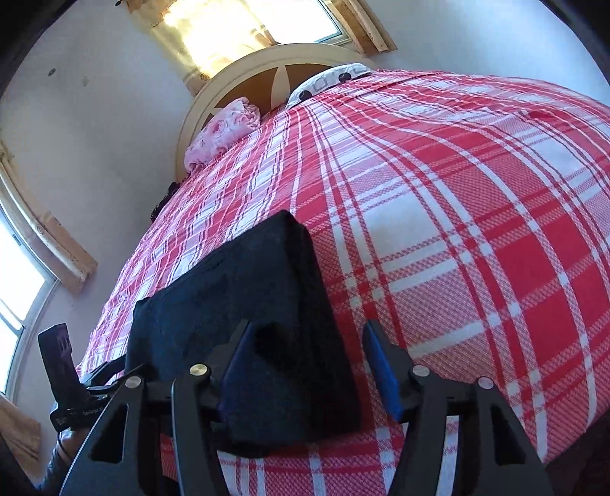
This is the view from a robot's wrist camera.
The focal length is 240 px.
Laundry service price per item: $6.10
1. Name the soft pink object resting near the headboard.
A pillow
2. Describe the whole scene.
A bed with a red and white plaid cover fills most of the view, with a dark folded cloth lying on it near the gripper jaws. Two pillows rest by a rounded headboard, and bright windows with beige curtains are behind and to the left.
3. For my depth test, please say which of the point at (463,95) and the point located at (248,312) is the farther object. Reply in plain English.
It would be the point at (463,95).
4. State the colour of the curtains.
Beige
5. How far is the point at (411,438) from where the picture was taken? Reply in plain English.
Maybe 4.5 cm.
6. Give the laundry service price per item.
$6.10
